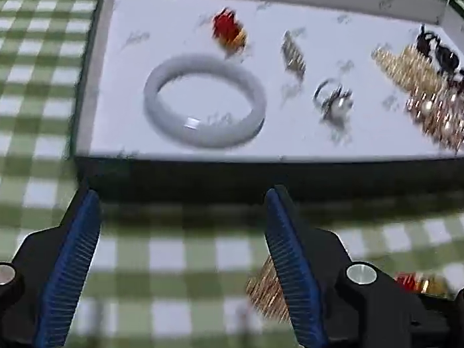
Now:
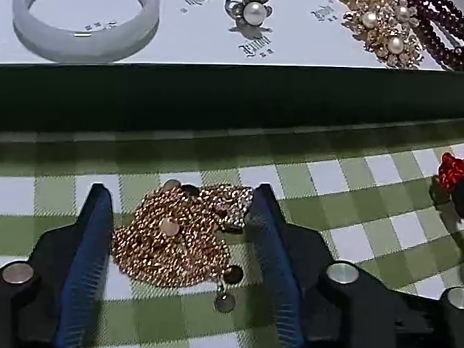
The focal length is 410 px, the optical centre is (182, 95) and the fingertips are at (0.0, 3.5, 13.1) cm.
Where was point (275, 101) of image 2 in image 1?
[359, 180]
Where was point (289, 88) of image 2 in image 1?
[369, 171]
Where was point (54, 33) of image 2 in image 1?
[187, 124]
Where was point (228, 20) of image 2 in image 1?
[317, 112]
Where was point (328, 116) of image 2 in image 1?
[397, 189]
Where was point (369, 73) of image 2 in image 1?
[428, 159]
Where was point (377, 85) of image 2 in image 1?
[433, 166]
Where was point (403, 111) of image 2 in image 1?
[453, 183]
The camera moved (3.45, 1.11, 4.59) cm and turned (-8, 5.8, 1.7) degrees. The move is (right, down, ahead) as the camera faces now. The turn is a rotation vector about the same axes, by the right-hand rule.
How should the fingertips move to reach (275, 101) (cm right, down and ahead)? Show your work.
Match in image 1: (359, 180)
Lens distortion: too large to triangulate
Depth by eye ≈ 14.7 cm
Right of the camera = (x − centre x) × depth / focal length = (275 − 182) × 14.7 / 410 = 3.3 cm
Down from the camera = (y − centre y) × depth / focal length = (101 − 95) × 14.7 / 410 = 0.2 cm
Offset = (right, down, depth) − fingertips = (3.3, 0.2, 14.7) − (0.0, 3.5, 13.1) = (3.3, -3.3, 1.6) cm
Would closing now pinch that exact spot? no
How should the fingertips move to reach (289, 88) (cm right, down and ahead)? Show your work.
Match in image 1: (369, 171)
Lens distortion: too large to triangulate
Depth by eye ≈ 14.1 cm
Right of the camera = (x − centre x) × depth / focal length = (289 − 182) × 14.1 / 410 = 3.7 cm
Down from the camera = (y − centre y) × depth / focal length = (88 − 95) × 14.1 / 410 = -0.2 cm
Offset = (right, down, depth) − fingertips = (3.7, -0.2, 14.1) − (0.0, 3.5, 13.1) = (3.7, -3.7, 1.0) cm
Would closing now pinch that exact spot? no
